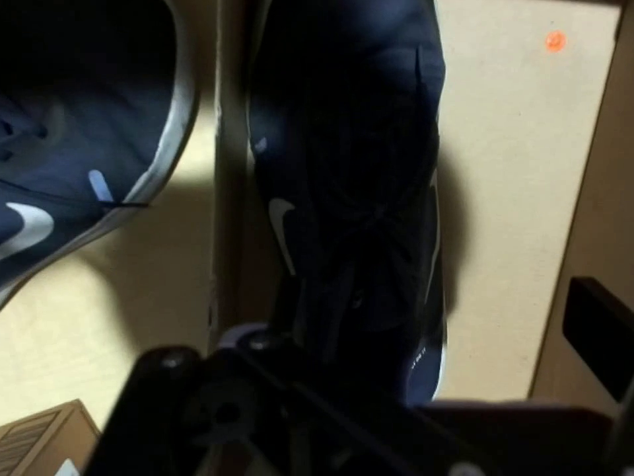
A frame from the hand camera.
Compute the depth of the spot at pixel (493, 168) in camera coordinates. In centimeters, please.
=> approx. 32.0 centimeters
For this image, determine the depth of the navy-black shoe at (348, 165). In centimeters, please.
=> approx. 22.7 centimeters
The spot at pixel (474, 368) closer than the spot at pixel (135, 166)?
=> nope
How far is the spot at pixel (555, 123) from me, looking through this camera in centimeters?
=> approx. 31.2 centimeters
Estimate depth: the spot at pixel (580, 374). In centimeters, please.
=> approx. 32.0 centimeters
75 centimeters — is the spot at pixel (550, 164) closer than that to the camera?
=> yep
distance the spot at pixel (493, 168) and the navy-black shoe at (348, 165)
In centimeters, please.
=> approx. 14.0 centimeters
